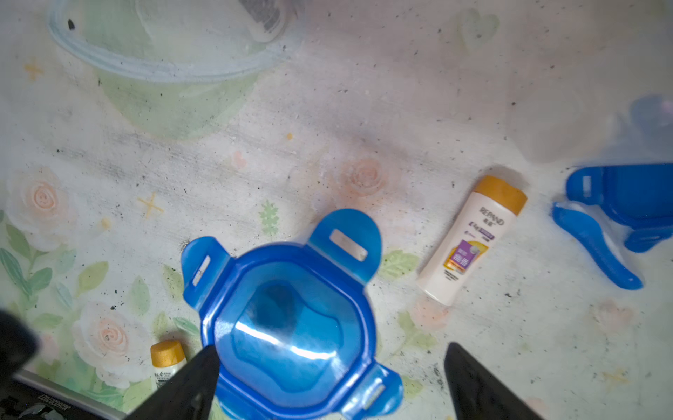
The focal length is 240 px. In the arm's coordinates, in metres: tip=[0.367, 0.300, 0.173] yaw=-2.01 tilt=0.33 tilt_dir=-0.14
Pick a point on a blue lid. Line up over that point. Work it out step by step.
Blue lid: at (281, 303)
Going straight down, the gripper lands at: (334, 330)
Gap right in the picture ≈ -0.025 m
Gap up in the picture ≈ 0.011 m
Picture right, in the arm's axes = (cos(yaw), sin(yaw)) = (cos(-2.01), sin(-2.01)) = (-0.425, -0.905)
Picture up, in the arm's axes = (-sin(yaw), cos(yaw)) = (0.905, -0.425)
Move = gap right * picture right + gap up * picture up = -0.025 * (-0.425, -0.905) + 0.011 * (0.905, -0.425) = (0.021, 0.018) m
Target = tip + move = (0.367, 0.300) + (0.021, 0.018) = (0.388, 0.318) m
Distance to move = sqrt(0.021^2 + 0.018^2) = 0.028 m
Lined up already (within 0.02 m)? 0.028 >= 0.02, so no
